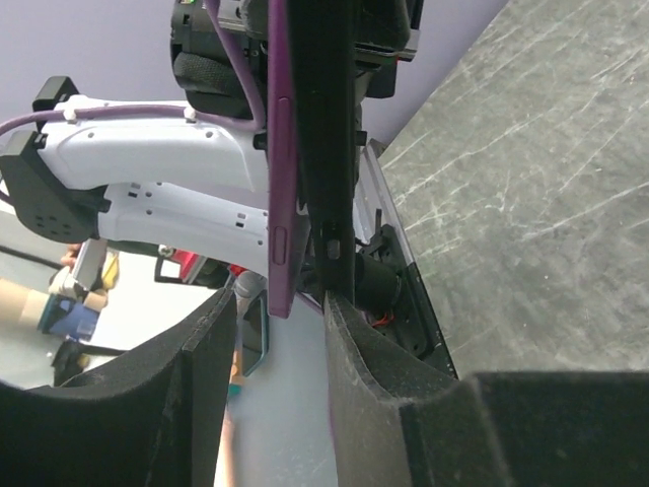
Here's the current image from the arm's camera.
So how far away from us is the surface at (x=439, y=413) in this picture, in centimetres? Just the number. 3.9
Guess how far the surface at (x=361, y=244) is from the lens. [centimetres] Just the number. 61.6
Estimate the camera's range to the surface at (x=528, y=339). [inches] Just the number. 14.8
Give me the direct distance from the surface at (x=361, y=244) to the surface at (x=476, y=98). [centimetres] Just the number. 23.3
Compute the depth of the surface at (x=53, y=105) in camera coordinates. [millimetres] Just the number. 336
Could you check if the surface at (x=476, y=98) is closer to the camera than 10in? No
